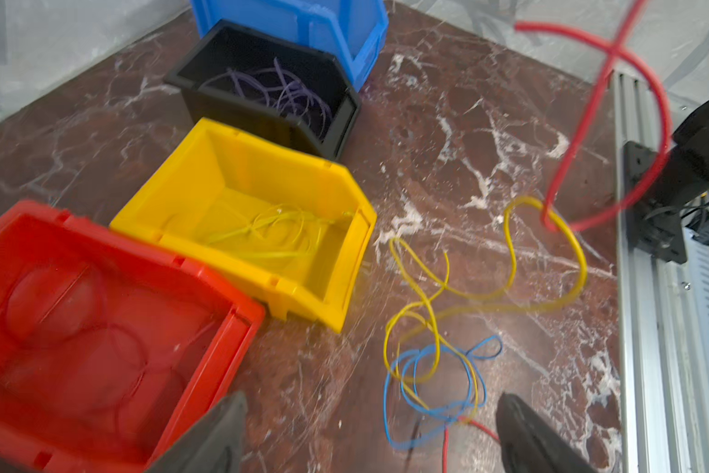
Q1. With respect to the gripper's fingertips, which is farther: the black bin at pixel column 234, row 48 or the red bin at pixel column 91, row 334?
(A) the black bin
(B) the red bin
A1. (A)

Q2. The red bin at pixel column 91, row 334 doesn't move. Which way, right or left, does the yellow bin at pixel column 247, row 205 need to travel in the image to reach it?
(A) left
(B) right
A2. (A)

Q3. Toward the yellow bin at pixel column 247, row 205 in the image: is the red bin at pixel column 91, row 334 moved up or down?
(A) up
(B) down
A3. (A)

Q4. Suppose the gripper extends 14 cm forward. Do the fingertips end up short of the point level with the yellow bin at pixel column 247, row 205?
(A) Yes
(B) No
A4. (A)

